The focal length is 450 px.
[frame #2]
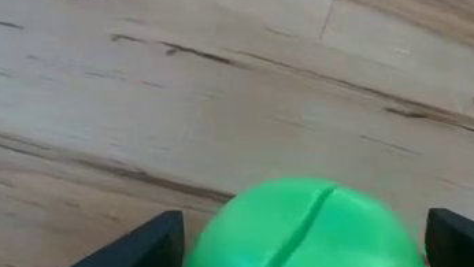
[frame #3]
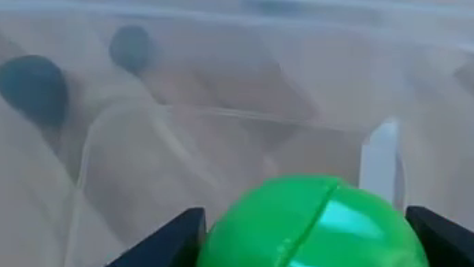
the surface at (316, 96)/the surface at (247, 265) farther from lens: the surface at (316, 96)
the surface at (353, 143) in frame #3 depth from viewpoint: 15.4 cm
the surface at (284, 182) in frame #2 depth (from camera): 10.2 cm
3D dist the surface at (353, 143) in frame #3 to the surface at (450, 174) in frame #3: 3.5 cm
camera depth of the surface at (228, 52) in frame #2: 11.2 cm
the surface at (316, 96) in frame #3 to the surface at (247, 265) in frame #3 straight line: 9.3 cm
